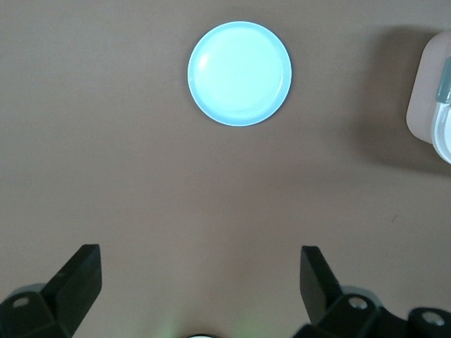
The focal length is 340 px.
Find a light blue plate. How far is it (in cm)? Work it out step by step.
Location: (239, 67)
Endpoints: (187, 73), (291, 73)
Size in the image = 291 - 187 = 104 px
True size ≈ 18.6 cm
Depth = focal length · true size / size in the image = 340 · 18.6 / 104 = 60.8 cm
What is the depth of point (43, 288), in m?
0.116
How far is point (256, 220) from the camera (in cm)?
67.2
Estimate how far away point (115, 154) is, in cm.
66.0
